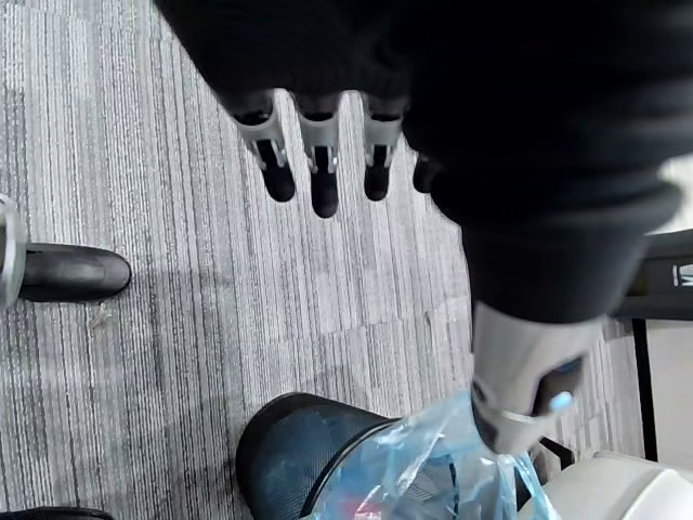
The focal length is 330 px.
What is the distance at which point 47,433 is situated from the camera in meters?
0.38

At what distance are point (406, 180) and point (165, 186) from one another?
486mm

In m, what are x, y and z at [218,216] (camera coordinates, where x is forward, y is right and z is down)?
(0.498, -0.211, -0.082)

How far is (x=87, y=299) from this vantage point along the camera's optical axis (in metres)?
0.39

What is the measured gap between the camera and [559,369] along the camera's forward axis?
73mm

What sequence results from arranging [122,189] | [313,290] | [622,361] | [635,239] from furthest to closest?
[622,361] > [313,290] > [122,189] > [635,239]

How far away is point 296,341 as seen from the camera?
0.55m

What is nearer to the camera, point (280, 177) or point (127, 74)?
point (280, 177)

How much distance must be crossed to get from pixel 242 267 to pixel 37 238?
0.24m

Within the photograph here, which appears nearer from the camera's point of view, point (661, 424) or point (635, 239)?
point (635, 239)

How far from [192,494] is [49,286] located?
32.2 cm

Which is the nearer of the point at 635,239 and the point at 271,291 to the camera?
the point at 635,239

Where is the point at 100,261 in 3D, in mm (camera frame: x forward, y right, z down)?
(393, -308, -10)

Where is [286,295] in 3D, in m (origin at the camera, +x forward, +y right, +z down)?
(0.549, -0.119, 0.042)

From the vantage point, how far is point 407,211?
740mm

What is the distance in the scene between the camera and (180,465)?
1.459 ft

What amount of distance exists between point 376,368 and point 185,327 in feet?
1.15

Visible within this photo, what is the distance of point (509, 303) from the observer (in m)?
0.07

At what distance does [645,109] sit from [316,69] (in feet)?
0.19

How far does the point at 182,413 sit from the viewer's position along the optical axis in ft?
1.48

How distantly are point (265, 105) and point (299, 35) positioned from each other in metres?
0.06

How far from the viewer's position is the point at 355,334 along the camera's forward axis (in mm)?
621

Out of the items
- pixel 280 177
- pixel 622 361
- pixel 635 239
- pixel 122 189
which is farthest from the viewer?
pixel 622 361
